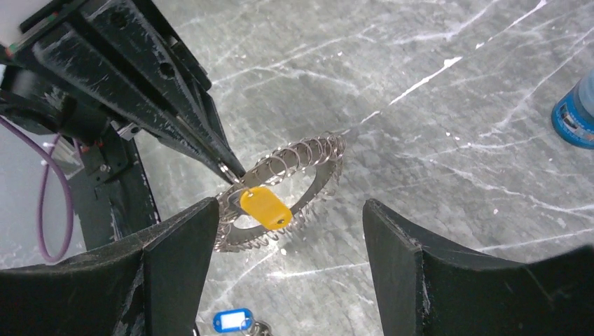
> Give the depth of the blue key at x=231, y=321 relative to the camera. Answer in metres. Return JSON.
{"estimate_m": 0.339}
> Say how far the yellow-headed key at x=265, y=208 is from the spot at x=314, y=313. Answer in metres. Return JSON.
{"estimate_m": 0.175}
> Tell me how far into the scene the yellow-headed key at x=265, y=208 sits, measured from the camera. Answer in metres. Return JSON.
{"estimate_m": 0.207}
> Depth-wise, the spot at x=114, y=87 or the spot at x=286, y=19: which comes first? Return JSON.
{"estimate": "spot at x=114, y=87"}
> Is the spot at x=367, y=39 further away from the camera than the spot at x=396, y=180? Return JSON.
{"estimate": true}
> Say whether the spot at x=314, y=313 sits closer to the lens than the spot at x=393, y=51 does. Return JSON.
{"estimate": true}
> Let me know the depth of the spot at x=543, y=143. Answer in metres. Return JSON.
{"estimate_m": 0.307}
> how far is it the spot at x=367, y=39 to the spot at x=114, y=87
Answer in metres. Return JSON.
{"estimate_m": 0.326}
